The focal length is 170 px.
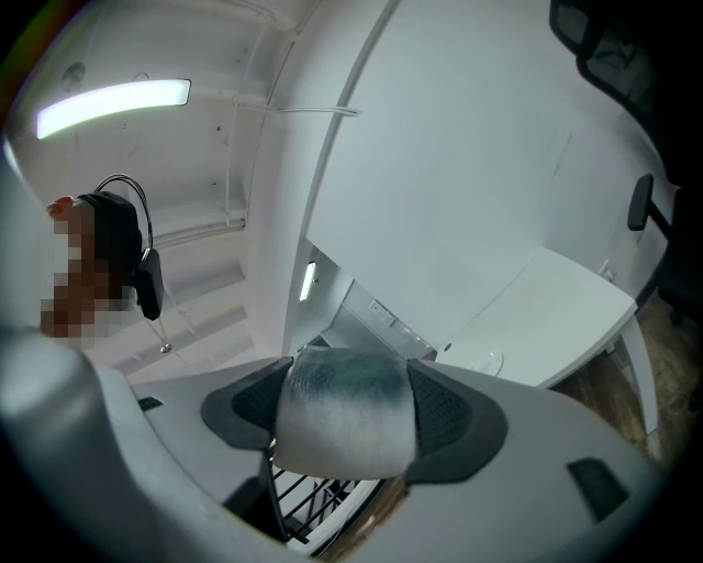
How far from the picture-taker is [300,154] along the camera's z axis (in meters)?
1.133

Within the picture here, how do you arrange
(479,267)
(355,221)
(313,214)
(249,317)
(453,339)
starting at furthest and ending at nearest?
(249,317), (313,214), (355,221), (453,339), (479,267)

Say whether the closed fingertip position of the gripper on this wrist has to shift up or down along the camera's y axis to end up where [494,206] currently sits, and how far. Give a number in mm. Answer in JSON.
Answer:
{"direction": "up", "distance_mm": 388}

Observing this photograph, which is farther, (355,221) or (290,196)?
(290,196)

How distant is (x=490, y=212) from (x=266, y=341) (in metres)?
4.462

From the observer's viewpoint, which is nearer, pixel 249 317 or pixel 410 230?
pixel 410 230

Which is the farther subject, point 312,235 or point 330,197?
point 312,235

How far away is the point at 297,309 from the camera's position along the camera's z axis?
2.420m

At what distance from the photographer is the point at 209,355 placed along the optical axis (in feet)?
12.051

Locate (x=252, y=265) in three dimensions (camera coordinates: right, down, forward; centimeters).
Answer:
(-160.7, -21.3, 251.7)

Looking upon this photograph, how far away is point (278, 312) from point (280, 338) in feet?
2.329

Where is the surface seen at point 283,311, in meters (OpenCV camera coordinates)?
(-0.936, 0.480, 2.268)

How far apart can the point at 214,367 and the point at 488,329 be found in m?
6.720

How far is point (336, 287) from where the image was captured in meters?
4.576

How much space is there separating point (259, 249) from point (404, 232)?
1.980m

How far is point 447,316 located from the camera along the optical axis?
911 millimetres

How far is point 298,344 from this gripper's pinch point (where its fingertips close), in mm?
5481

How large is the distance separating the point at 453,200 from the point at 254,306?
372.2 cm

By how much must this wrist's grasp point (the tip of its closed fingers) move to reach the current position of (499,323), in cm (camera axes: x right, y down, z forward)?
(63.4, 13.7, 43.1)

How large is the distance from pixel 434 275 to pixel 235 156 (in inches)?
92.74

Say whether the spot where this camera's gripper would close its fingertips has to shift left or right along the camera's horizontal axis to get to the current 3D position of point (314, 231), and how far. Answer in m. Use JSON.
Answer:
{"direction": "left", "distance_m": 0.294}

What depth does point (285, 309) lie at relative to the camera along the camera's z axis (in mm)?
2230

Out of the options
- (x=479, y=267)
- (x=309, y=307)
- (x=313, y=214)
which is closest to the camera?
(x=479, y=267)

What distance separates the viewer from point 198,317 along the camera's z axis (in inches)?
109.12

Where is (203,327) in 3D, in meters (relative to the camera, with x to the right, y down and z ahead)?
(-3.496, 1.174, 3.147)

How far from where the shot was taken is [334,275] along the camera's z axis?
426.4 cm

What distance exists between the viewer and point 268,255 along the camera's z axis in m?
2.005
